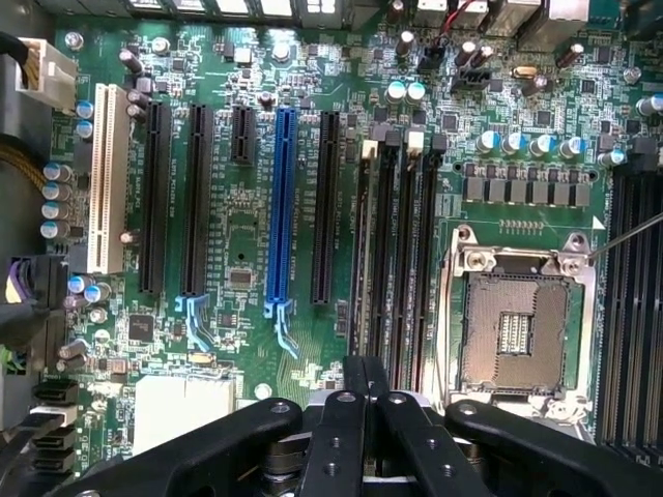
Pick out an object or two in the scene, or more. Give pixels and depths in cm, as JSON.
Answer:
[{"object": "processor socket", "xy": [515, 331], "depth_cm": 19.8}, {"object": "ram", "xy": [358, 258], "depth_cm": 19.7}]

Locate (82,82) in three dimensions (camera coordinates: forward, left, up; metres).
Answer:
(0.196, 0.121, 0.083)

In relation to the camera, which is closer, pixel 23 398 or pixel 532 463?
pixel 532 463

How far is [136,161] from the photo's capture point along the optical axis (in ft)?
0.644

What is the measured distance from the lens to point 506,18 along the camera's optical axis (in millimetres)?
180

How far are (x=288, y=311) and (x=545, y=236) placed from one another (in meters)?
0.130

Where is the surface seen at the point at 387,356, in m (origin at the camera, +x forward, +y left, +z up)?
(0.197, -0.028, -0.050)

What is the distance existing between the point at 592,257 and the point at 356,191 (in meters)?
0.116

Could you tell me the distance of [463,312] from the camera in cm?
19.8

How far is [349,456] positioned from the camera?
0.081 m

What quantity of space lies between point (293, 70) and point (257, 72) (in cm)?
1.8

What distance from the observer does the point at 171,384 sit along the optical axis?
0.191 m

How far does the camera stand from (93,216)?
0.182 meters

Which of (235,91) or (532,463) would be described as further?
(235,91)

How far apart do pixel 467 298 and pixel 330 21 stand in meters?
0.147

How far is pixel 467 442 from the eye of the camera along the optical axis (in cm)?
10.0

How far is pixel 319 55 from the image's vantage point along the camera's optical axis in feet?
0.645
